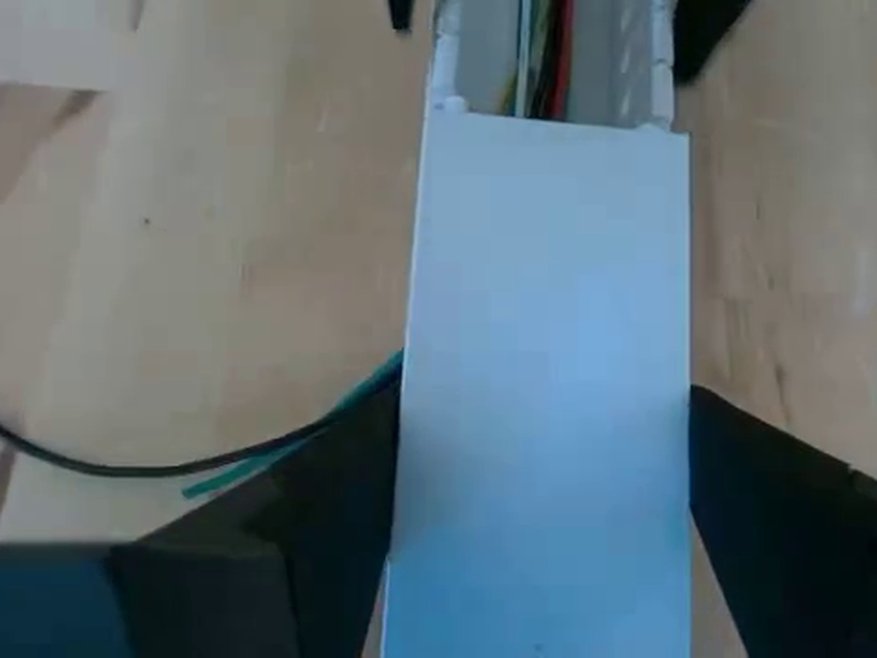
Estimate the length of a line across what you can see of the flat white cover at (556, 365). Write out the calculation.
Physical size ≈ 4.9 cm
Edges: (404, 363), (687, 368)
Size in the image = sqrt((687 - 404)^2 + (368 - 363)^2) = 283 px
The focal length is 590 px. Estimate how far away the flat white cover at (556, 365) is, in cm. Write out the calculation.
Depth = focal length * physical size / size in the image = 590 * 4.9 / 283 = 10.2 cm
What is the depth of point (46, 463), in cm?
13.0
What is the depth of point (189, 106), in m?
0.156
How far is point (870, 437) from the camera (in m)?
0.148
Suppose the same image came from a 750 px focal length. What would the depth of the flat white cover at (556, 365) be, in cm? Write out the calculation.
Depth = focal length * physical size / size in the image = 750 * 4.9 / 283 = 13.0 cm
